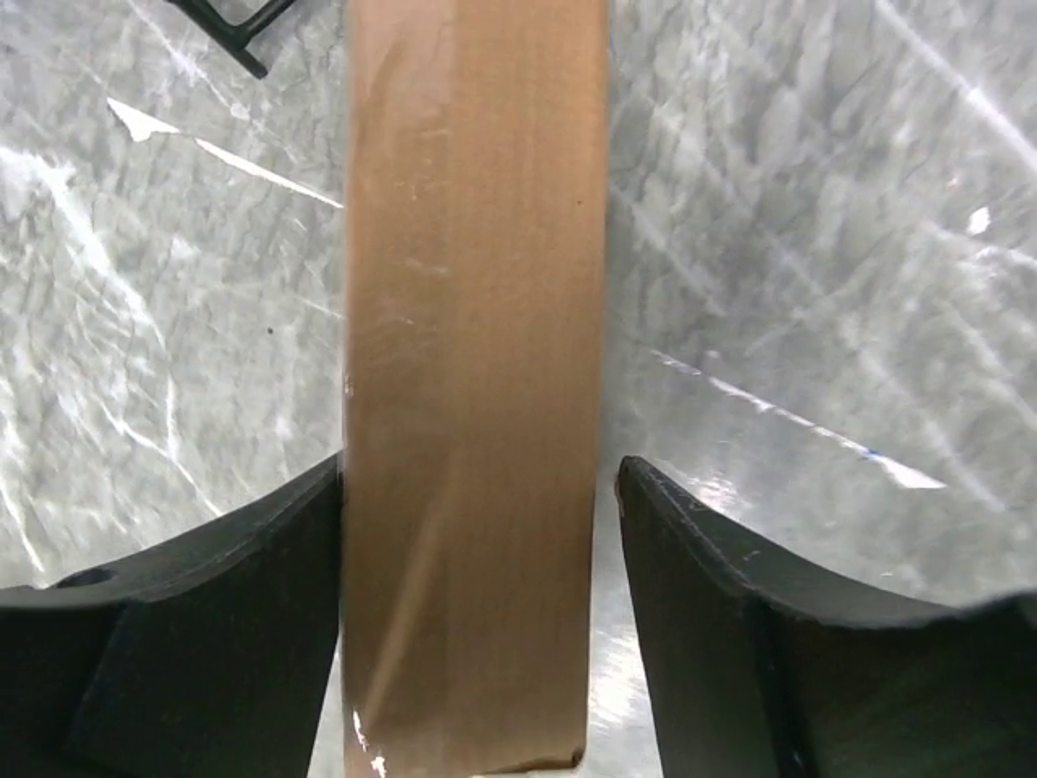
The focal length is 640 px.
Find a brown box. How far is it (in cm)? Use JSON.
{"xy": [477, 161], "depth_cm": 12.2}
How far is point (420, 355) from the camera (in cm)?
12.2
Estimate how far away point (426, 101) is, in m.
0.12
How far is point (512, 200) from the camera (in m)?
0.12
